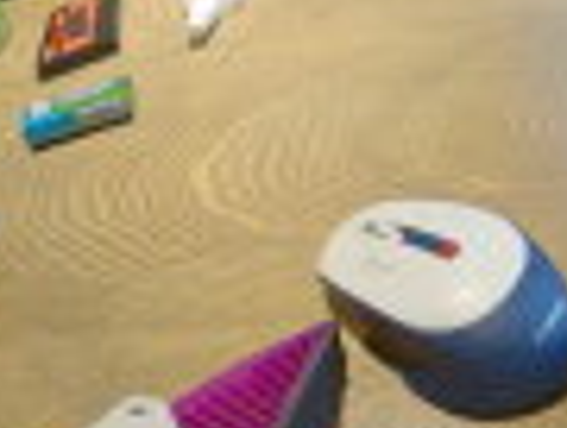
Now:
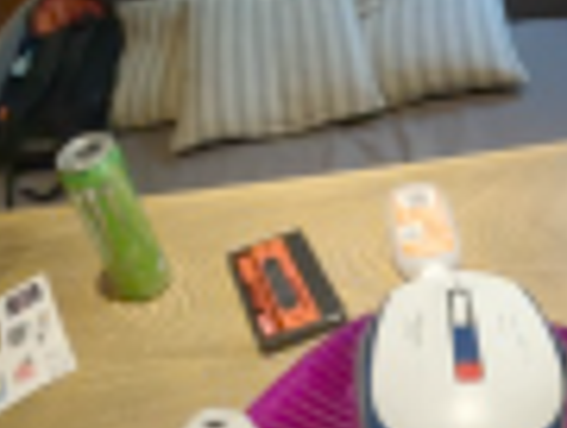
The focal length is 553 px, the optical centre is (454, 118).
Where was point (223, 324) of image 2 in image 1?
[25, 63]
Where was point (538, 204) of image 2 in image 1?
out of view
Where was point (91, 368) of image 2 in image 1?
out of view
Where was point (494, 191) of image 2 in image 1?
out of view
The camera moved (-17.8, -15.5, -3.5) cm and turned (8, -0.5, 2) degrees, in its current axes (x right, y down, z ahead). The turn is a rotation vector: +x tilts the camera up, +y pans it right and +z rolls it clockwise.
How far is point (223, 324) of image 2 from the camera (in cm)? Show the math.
In image 1: (25, 63)
Lens distortion: too large to triangulate
Depth by eye ~ 41.4 cm
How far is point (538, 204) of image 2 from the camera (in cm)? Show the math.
In image 1: out of view, so can't triangulate
Depth by eye ~ 53.8 cm
